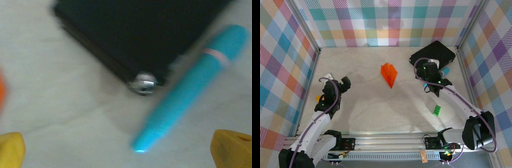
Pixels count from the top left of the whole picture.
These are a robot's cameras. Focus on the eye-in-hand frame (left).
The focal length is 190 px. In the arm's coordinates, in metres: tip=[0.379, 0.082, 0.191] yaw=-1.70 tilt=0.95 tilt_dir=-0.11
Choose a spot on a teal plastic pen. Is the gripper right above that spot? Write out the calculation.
Teal plastic pen: pixel (188, 93)
Spot straight below the gripper: (122, 159)
Error right in the image ~ 0.089 m
Error up in the image ~ 0.075 m
Image right, in the arm's axes = (cos(yaw), sin(yaw)) = (cos(-1.70), sin(-1.70)) = (-0.129, -0.992)
Image up, in the arm's axes = (-sin(yaw), cos(yaw)) = (0.992, -0.129)
Move = error right * image right + error up * image up = 0.089 * (-0.129, -0.992) + 0.075 * (0.992, -0.129) = (0.063, -0.098) m
Goal = tip + move = (0.379, 0.082) + (0.063, -0.098) = (0.442, -0.016) m
Distance to move = sqrt(0.063**2 + (-0.098)**2) = 0.117 m
Lined up (within 0.02 m)? 0.117 >= 0.02, so no
